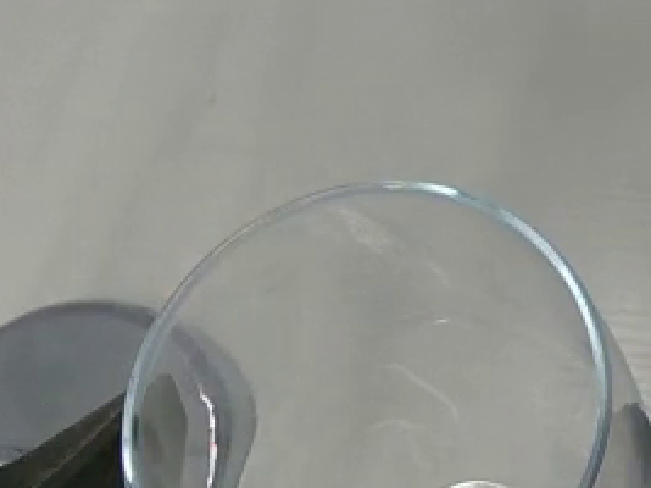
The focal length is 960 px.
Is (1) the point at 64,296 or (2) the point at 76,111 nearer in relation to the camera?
(1) the point at 64,296

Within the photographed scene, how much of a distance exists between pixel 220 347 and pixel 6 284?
0.31 m

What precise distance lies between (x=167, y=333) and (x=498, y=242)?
48 millimetres

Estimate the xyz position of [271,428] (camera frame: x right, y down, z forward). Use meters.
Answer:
(-0.008, 0.030, 0.157)

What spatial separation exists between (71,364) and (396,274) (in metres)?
0.25

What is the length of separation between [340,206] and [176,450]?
0.04 m

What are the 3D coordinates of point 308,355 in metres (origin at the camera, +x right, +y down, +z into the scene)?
(-0.002, 0.018, 0.155)

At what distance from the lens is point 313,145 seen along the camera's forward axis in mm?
393

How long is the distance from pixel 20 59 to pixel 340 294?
37.7 centimetres

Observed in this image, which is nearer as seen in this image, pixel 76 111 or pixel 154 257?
pixel 154 257

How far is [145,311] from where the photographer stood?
0.38 metres

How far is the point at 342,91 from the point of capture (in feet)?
1.31

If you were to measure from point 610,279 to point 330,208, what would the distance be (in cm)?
20.8

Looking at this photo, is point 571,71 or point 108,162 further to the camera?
point 108,162

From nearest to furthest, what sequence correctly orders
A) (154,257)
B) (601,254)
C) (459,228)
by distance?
(459,228) < (601,254) < (154,257)

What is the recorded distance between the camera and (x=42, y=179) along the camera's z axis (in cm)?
44.3

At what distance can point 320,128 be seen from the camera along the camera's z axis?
39.6 cm

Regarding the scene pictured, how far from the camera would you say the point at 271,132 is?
0.40 m

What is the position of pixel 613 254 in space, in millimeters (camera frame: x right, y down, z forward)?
(100, 4, 322)

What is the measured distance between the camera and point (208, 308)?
13.7 cm

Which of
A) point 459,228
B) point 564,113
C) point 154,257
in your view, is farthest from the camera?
point 154,257

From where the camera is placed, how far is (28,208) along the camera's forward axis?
17.28 inches

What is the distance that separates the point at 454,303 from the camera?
15.3cm
